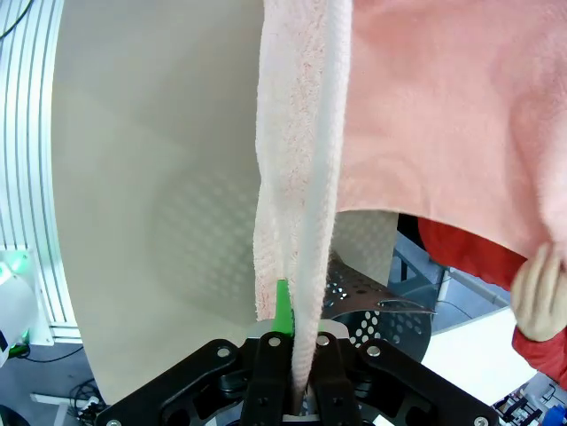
**please estimate depth for the spot at (152, 192)**
roughly 0.45 meters

**Which is further into the scene, the spot at (39, 367) or the spot at (66, 50)?**
the spot at (39, 367)

**Distance from camera to the spot at (469, 349): does it exceed 2 meters?**
no

**Determine the distance from the spot at (117, 56) to the spot at (452, 333).**
roughly 0.98 meters

